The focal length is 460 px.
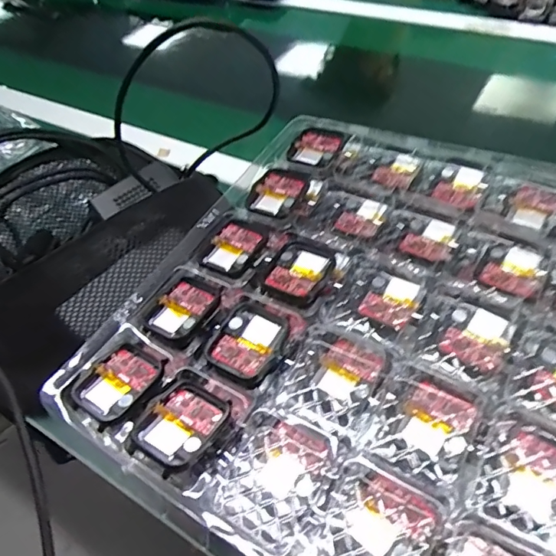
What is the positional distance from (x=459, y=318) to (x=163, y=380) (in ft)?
0.55

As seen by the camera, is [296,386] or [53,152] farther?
[53,152]

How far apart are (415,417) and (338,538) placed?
0.07 meters

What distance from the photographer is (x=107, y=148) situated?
1.531 ft

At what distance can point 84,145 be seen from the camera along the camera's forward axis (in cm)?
45.5

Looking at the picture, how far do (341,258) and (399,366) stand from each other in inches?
3.05

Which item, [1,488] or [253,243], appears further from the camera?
[1,488]

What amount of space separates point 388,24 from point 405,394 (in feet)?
3.69

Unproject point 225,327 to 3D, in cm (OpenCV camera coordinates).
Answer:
(-3.0, 2.8, 26.6)

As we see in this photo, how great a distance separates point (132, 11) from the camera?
3.191 feet

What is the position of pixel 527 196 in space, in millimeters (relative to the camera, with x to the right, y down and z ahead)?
(167, -55, 309)

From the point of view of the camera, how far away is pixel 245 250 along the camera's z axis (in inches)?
11.96

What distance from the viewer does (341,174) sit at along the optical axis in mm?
341

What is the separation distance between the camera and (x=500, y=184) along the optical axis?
0.31 m

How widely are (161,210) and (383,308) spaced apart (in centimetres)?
19.8

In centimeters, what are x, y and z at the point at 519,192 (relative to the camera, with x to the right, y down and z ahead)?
(16.3, -5.7, 31.1)

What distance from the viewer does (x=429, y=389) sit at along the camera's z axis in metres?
0.24

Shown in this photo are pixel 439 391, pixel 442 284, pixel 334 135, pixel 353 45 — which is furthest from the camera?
pixel 353 45

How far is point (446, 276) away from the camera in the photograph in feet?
0.89

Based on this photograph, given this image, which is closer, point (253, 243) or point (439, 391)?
point (439, 391)

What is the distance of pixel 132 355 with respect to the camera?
10.40 inches

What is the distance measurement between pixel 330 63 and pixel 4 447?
1.24 metres

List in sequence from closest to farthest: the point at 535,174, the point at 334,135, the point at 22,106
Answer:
the point at 535,174, the point at 334,135, the point at 22,106
